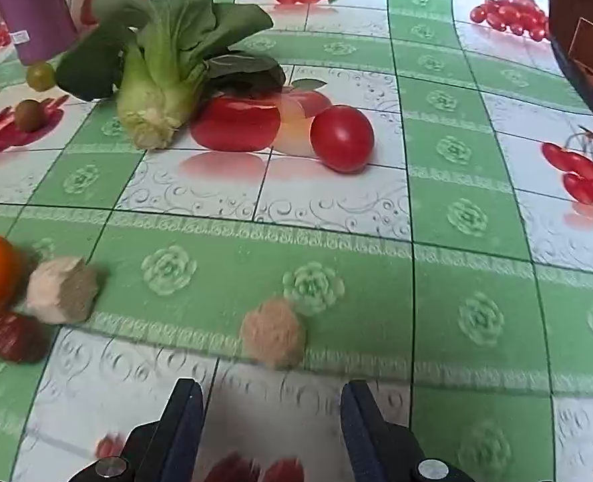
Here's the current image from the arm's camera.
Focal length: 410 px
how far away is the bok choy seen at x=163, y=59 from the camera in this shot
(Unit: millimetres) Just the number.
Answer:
196
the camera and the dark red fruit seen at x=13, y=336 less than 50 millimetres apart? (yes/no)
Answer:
No.
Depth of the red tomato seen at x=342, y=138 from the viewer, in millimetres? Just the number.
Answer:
178
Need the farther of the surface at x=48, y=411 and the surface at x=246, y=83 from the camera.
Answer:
surface at x=246, y=83
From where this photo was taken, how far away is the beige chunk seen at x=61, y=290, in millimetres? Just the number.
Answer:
129
